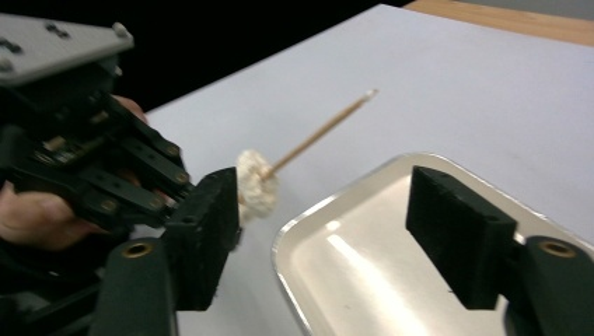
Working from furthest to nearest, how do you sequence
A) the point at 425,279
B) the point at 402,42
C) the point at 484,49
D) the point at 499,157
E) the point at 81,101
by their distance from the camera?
the point at 402,42 → the point at 484,49 → the point at 499,157 → the point at 425,279 → the point at 81,101

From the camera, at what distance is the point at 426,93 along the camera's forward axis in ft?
1.065

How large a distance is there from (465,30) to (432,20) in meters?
0.066

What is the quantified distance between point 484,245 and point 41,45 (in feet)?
0.636

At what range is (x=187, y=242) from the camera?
0.070 meters

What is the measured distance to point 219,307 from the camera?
213 millimetres

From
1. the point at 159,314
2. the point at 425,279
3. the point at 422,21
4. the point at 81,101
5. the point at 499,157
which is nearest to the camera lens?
the point at 159,314

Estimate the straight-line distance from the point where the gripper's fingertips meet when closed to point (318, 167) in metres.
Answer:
0.175

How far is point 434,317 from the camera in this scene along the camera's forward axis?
0.557 ft

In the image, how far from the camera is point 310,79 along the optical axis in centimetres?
41.6

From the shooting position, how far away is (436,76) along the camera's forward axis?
13.49 inches

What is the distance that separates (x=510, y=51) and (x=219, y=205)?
0.392 metres

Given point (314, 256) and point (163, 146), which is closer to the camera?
point (163, 146)

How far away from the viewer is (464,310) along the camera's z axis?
0.169 meters

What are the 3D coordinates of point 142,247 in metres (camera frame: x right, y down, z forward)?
(-0.035, 0.018, 0.069)

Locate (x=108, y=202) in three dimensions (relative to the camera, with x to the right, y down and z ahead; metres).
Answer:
(-0.105, 0.019, 0.169)

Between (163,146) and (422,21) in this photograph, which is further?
(422,21)

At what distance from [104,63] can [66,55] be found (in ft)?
0.074

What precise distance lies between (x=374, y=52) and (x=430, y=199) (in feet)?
1.254

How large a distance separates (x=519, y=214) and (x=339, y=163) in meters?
0.141

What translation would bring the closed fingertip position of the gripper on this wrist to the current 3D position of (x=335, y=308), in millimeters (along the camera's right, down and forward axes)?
(16, 81, 76)

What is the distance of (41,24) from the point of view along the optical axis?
0.484 ft

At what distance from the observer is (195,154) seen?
35.8cm

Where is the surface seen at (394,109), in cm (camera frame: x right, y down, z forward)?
(10.3, -6.0, 31.8)

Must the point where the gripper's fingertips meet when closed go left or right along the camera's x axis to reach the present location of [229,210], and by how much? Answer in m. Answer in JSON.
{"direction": "left", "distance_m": 0.029}

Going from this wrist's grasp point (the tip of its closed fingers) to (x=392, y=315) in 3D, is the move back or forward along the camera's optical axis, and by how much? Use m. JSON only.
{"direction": "forward", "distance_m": 0.064}

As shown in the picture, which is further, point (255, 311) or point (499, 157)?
point (499, 157)
